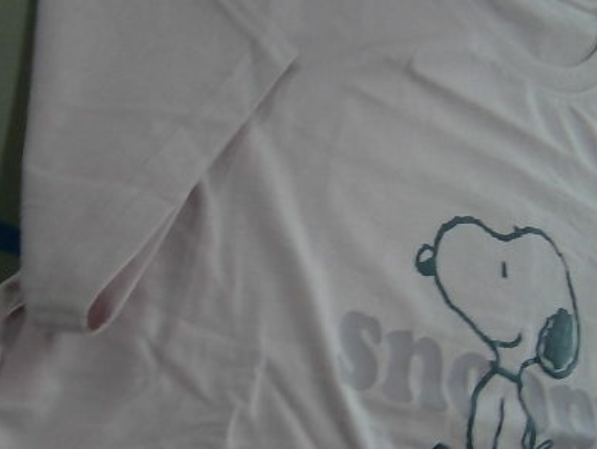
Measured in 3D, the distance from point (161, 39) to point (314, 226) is 10.2 cm.
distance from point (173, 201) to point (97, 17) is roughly 7.7 cm
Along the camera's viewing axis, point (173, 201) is 28.0 cm out.
